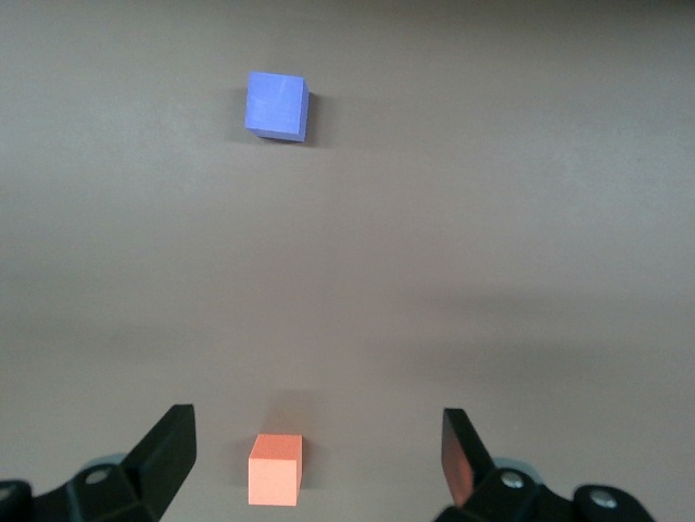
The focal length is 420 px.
Question: Find the depth of pixel (22, 454). Answer in cm. Round it. Tell me briefly.
Answer: It's 58 cm away.

Question: How far is pixel (241, 306) away from pixel (22, 454) (cm)? Round it. Tell me briefly.
Answer: 38 cm

Question: What's the camera depth reading for pixel (176, 414) (cm)? Round it. Tell me briefly.
Answer: 14 cm or so.

Question: Let me know the depth of pixel (577, 213). Answer in cm. Round it. Tell me briefly.
Answer: About 54 cm from the camera.

Question: What's the distance between pixel (252, 236) and pixel (92, 135) (cm)? Round it. Tell me briefly.
Answer: Straight line: 23 cm.

